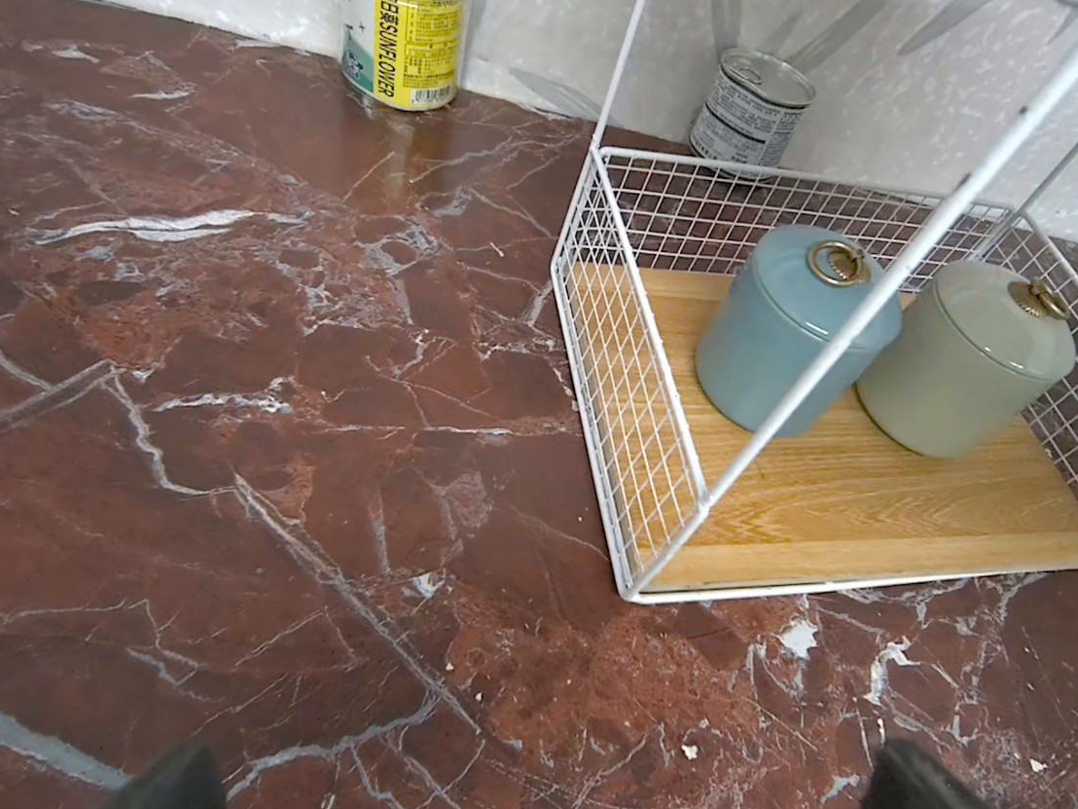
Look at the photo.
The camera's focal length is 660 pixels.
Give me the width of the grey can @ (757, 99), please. 6.7 centimeters
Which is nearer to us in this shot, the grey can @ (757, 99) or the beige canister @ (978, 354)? the beige canister
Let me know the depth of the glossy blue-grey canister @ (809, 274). 30.0 centimeters
